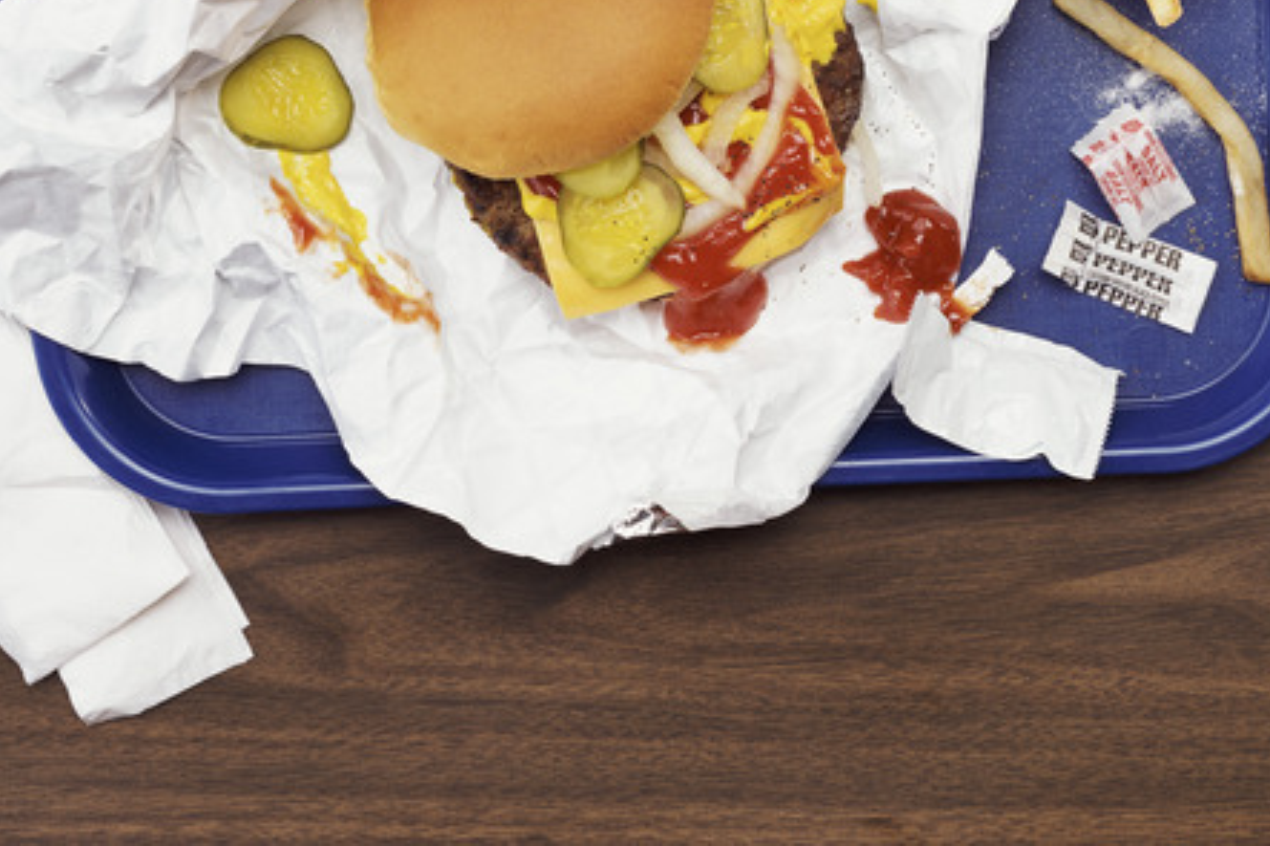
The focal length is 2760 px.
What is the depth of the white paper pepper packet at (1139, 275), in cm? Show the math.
Endpoints: (1050, 239), (1206, 302)
Real size ~ 5.1 cm
Apparent size = sqrt((1206 - 1050)**2 + (302 - 239)**2) = 168 px
Depth = focal length * real size / apparent size = 2760 * 5.1 / 168 = 83.8 cm
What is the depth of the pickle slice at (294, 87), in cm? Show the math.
Endpoints: (218, 100), (354, 100)
Real size ~ 4.1 cm
Apparent size = 354 - 218 = 136 px
Depth = focal length * real size / apparent size = 2760 * 4.1 / 136 = 83.2 cm
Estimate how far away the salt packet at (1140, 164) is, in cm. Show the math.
Endpoints: (1099, 120), (1169, 223)
Real size ~ 3.8 cm
Apparent size = sqrt((1169 - 1099)**2 + (223 - 120)**2) = 125 px
Depth = focal length * real size / apparent size = 2760 * 3.8 / 125 = 83.9 cm
